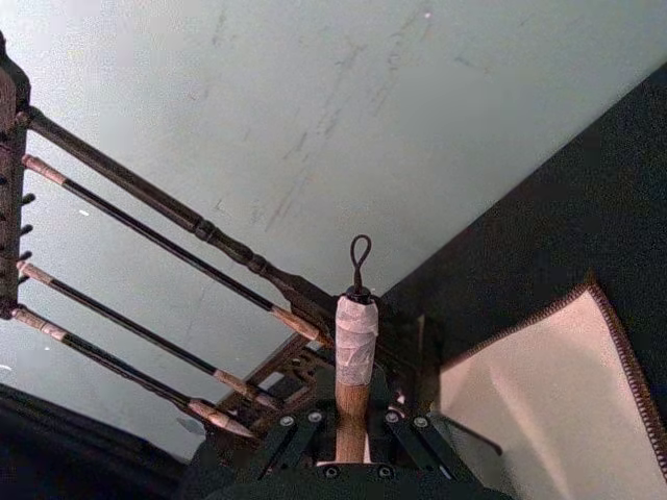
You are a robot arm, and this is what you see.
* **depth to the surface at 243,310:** 59 centimetres
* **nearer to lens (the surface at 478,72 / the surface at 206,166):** the surface at 478,72
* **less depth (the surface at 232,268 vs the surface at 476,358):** the surface at 476,358
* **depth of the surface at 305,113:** 37 centimetres
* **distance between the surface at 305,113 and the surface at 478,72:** 15 centimetres
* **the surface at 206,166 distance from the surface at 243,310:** 23 centimetres
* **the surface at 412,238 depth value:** 44 centimetres
